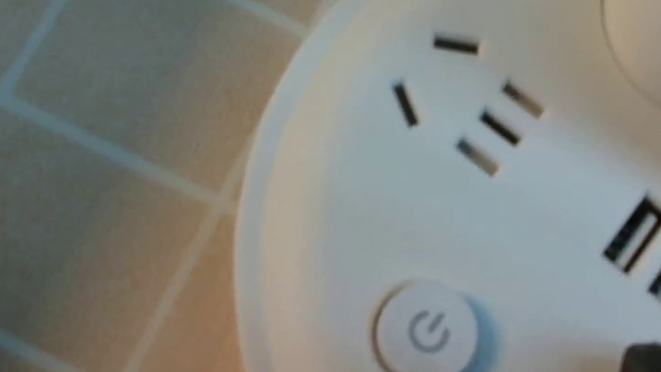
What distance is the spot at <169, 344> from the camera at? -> Around 0.149 m.
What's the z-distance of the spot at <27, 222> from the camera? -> Around 0.152 m.
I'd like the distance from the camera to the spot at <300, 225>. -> Around 0.128 m.
